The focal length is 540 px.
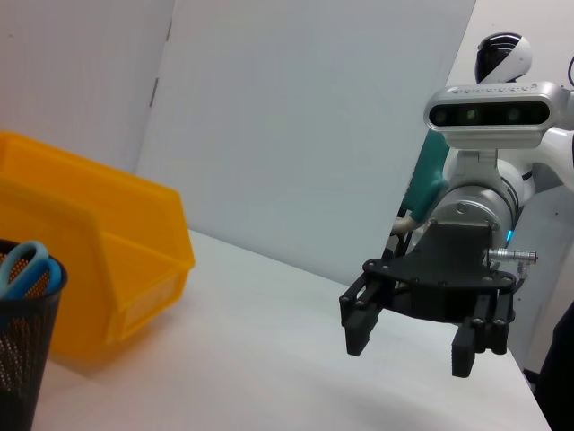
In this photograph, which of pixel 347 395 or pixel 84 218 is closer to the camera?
pixel 84 218

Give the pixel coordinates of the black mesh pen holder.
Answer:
[19, 369]

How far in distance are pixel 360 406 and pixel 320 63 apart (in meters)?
0.482

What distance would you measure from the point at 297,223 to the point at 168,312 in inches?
12.53

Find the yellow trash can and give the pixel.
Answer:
(117,269)

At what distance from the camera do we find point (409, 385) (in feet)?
1.769

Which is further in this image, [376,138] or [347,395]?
[376,138]

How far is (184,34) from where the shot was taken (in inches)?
31.39

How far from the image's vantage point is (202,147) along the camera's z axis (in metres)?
0.822

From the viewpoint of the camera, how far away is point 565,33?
2.206 meters

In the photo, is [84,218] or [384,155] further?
[384,155]

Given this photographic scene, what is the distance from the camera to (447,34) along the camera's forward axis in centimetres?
73.4

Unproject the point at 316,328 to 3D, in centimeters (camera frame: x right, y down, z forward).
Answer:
(3.9, 12.3, 60.7)

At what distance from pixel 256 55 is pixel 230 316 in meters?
0.399

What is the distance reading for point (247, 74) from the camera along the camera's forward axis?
0.791 metres

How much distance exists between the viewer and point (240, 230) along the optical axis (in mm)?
828

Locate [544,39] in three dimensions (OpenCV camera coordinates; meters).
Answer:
(1.065, -0.721, 2.225)

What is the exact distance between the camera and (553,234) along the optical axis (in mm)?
1832

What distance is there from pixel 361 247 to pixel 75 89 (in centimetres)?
43.5
